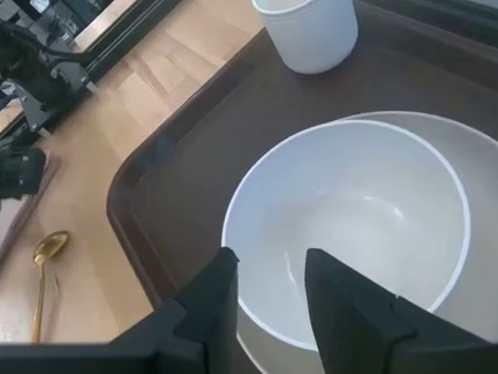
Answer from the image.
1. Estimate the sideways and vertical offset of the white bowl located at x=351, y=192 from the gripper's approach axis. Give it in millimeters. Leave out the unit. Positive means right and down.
+73, +33
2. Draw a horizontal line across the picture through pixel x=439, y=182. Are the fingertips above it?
no
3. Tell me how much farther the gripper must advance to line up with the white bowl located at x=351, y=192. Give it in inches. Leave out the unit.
6.8
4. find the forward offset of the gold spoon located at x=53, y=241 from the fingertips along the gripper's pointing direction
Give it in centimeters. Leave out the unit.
32.1
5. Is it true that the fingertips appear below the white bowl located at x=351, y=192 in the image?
yes
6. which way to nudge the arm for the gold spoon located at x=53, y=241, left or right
left
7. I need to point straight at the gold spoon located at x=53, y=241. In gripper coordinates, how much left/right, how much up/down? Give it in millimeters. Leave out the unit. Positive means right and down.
-245, +148
